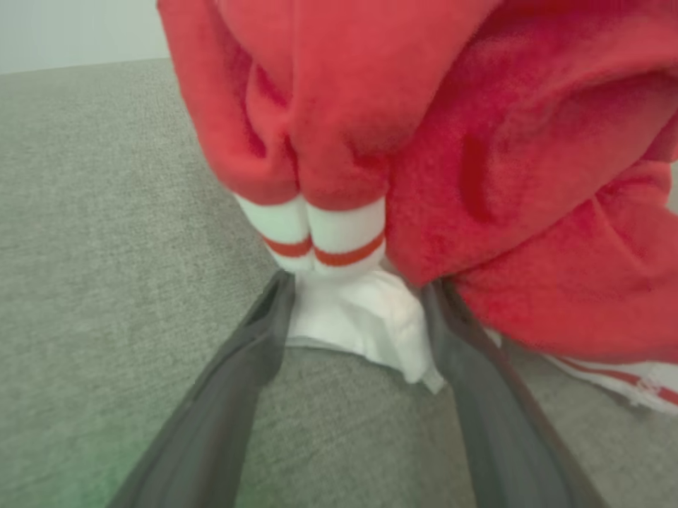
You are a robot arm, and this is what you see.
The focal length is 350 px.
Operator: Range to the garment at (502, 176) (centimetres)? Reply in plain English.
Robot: 7.5 cm or so.
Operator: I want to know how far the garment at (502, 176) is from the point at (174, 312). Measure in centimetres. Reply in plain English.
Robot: ~9.1 cm
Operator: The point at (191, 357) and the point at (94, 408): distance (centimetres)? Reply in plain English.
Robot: Best guess: 2.3 cm.
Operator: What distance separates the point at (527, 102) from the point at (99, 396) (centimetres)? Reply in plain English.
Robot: Looks like 11.4 cm.
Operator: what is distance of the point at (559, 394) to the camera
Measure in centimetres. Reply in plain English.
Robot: The point at (559, 394) sits about 9.3 cm away.
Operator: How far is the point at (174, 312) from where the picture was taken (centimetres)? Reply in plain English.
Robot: I'd estimate 9.3 cm.
